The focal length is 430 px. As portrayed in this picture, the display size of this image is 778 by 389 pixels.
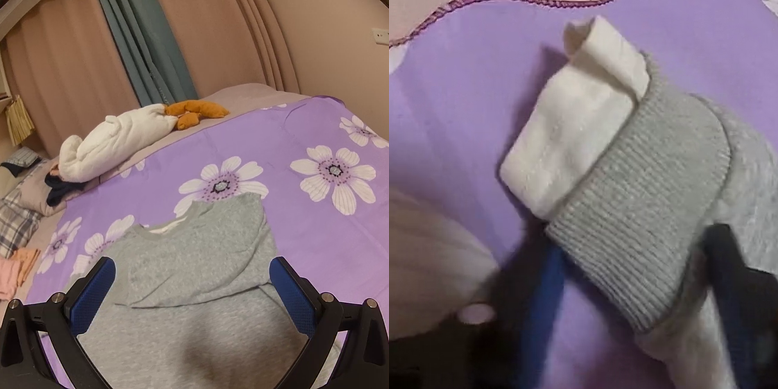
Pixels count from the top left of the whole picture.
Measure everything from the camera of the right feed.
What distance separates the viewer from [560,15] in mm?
148

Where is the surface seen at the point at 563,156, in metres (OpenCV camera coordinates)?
(-0.005, -0.010, 0.114)

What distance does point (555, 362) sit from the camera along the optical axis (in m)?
0.11

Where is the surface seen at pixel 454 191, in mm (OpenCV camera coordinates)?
(-34, 0, 109)

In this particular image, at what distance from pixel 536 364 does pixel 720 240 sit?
60 millimetres

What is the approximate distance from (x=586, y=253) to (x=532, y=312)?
0.03 metres

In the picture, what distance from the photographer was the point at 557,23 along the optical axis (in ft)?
0.48

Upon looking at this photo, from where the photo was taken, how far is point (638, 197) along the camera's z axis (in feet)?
0.37

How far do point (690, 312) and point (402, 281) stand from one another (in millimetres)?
76

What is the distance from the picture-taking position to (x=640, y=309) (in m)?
0.11

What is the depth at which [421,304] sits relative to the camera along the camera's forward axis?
3.72 inches

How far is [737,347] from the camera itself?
0.263ft

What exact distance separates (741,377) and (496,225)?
71mm

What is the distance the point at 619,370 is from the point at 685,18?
0.534 feet

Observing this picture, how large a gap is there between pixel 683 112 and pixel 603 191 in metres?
0.04

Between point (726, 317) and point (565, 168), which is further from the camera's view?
point (565, 168)

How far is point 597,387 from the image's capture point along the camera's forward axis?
0.360 ft

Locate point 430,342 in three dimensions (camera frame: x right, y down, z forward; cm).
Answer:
(-3.1, 3.0, 7.7)

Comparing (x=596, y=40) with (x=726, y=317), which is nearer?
(x=726, y=317)

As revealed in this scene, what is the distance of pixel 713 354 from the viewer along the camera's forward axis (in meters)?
0.12
